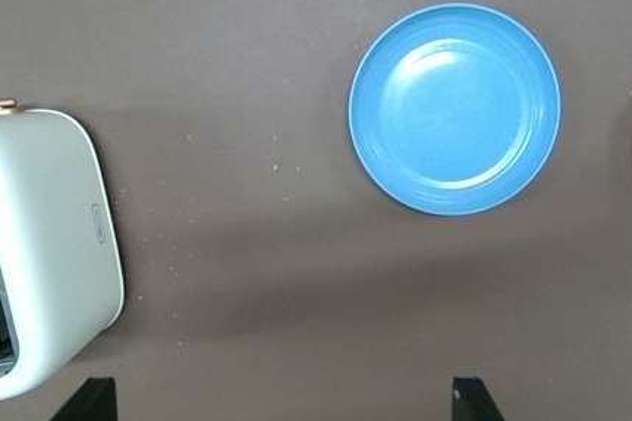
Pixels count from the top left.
To push the blue plate @ (453, 107) off the farther of the photo's left and right edges, which side of it do I poke, left or right?
A: left
B: right
B
If someone said the camera shows the toaster on the gripper's left, would you agree or disagree?
A: agree
B: disagree
A
Splitting the image down the middle, would the left piece hold less or more of the toaster than the right piece?
A: less
B: more
B
After a pan to centre the blue plate @ (453, 107) that goes twice as far as needed, on which side of centre does the blue plate @ (453, 107) end up, left or right?
A: right
B: left
B
